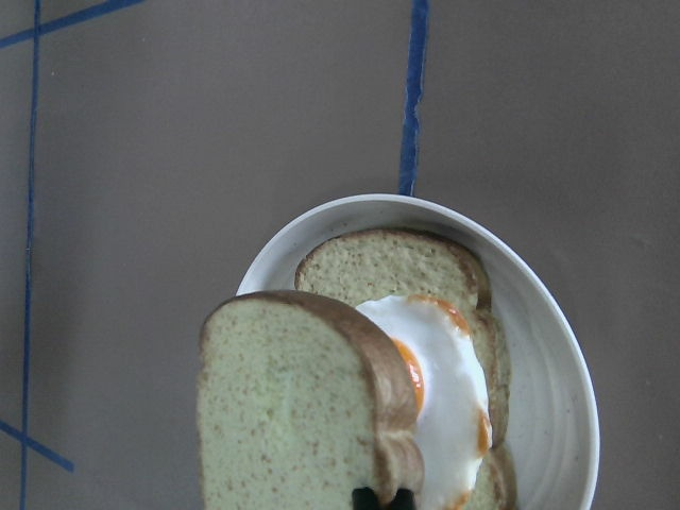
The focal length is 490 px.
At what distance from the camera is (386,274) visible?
237 mm

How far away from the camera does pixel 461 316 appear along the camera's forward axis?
214mm

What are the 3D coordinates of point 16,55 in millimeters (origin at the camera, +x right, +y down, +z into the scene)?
(-333, -203, 501)

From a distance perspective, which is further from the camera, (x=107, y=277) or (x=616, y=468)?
(x=107, y=277)

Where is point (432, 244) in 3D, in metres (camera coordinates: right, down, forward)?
(0.042, -0.004, 0.225)

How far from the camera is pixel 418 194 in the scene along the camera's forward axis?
26.0 cm

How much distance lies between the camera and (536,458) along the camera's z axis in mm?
218

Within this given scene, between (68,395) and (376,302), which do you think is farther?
(68,395)

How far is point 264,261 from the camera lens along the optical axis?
279mm

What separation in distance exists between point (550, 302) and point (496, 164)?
0.075 metres

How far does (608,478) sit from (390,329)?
0.372 feet

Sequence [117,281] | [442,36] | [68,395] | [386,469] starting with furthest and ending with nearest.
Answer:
[68,395]
[117,281]
[442,36]
[386,469]

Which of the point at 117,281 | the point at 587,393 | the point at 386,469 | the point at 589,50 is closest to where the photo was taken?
the point at 386,469

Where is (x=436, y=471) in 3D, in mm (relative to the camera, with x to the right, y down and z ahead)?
(41, 95, 214)

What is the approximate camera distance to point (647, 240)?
20.4cm

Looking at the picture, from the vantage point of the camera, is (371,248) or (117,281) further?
(117,281)

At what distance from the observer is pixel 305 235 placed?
26.9 cm

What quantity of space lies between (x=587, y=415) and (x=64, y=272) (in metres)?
0.440

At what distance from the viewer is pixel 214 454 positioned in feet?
0.541

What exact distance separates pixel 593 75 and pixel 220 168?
23.1 cm

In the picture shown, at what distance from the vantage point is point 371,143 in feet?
0.900

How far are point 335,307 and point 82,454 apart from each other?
0.400m

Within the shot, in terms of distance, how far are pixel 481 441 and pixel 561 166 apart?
126mm
